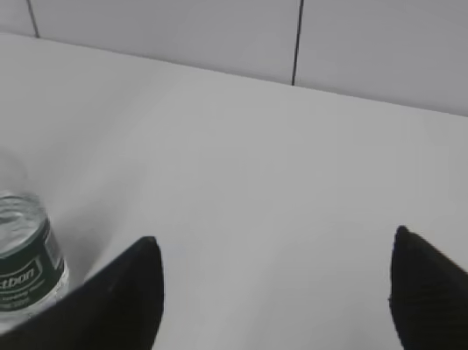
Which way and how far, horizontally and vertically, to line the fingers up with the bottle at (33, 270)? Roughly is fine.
16 cm to the left, then 10 cm down

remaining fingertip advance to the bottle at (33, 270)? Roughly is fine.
roughly 13 cm

